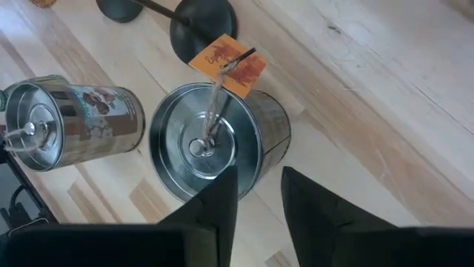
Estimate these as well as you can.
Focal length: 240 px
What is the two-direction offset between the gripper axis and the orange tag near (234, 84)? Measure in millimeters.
Go 12mm left and 35mm up.

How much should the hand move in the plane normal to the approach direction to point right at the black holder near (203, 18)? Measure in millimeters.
You'd move 41mm left and 78mm up.

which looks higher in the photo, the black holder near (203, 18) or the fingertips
The black holder near (203, 18) is higher in the photo.

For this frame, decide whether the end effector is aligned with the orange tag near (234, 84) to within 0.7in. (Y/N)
N

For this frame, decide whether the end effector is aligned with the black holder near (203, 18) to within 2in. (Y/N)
N

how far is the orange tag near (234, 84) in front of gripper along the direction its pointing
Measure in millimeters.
About 38mm.

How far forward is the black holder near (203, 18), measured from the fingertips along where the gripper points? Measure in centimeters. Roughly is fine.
14cm from the fingertips.

